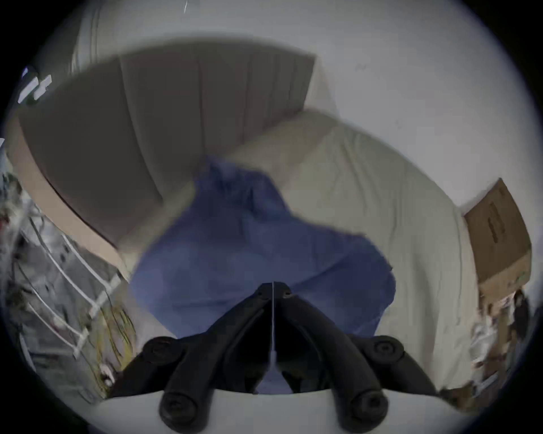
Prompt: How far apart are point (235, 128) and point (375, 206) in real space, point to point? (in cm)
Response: Close to 45.7 cm.

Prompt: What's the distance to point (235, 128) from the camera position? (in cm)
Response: I'd estimate 43.0 cm.

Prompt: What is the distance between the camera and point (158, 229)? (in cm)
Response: Its depth is about 26.0 cm.

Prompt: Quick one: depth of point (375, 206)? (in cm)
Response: Roughly 36.9 cm.

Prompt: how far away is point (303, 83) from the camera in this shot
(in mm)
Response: 656 mm from the camera.

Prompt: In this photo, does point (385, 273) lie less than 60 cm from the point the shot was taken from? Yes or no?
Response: yes

